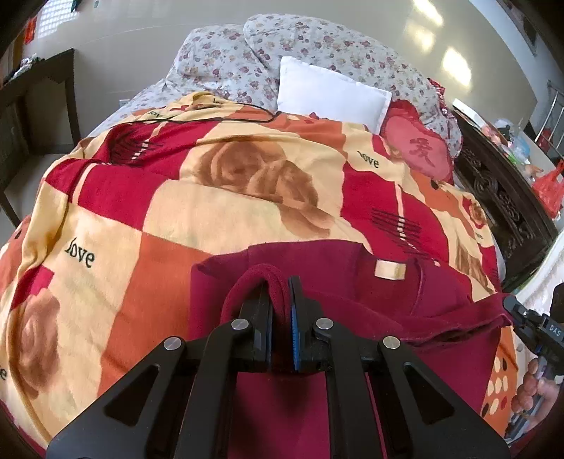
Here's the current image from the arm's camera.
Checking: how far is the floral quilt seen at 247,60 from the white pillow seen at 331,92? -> 314 millimetres
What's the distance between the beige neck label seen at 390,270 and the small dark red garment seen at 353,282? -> 46 millimetres
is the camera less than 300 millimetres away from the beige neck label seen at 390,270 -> yes
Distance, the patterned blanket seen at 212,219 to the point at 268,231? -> 58 millimetres
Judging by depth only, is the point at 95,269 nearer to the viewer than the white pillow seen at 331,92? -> yes
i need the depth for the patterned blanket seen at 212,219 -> 209 millimetres
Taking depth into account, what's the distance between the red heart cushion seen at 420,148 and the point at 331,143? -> 531 millimetres
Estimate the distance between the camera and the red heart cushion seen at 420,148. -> 657 millimetres
